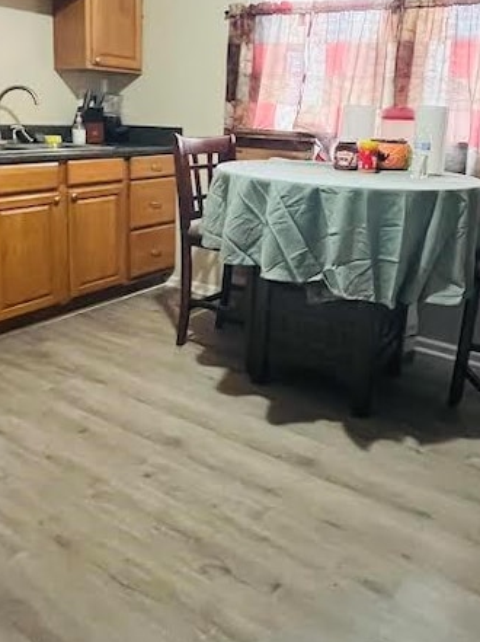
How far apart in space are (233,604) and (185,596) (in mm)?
113

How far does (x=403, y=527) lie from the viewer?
1749 mm

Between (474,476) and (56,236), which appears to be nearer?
(474,476)

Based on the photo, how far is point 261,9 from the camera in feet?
9.69

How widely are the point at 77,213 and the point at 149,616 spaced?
2.13 m

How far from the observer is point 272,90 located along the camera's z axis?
304 centimetres

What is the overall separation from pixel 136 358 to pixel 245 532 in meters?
1.20

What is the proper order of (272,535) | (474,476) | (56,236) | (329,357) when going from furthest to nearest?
(56,236) → (329,357) → (474,476) → (272,535)

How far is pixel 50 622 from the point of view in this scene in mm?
1404

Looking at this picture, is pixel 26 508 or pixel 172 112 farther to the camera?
pixel 172 112

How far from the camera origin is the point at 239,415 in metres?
2.29

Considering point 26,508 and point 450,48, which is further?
point 450,48

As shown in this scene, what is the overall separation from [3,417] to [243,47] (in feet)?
7.27

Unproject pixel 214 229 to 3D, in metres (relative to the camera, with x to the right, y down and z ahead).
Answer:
(-0.10, -0.37, 2.33)

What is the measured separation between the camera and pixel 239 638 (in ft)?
4.57

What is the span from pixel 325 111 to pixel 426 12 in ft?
2.14

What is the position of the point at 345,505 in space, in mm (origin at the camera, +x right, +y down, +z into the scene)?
(303, 520, 1827)

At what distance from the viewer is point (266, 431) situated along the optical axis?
2.20 meters

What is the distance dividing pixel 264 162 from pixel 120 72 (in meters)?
1.50

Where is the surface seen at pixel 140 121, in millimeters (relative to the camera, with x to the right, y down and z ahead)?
(-652, -1305, 3687)

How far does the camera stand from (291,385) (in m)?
2.56

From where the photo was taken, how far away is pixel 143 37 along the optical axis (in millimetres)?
3505

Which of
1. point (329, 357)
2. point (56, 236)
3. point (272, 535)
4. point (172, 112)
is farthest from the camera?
point (172, 112)
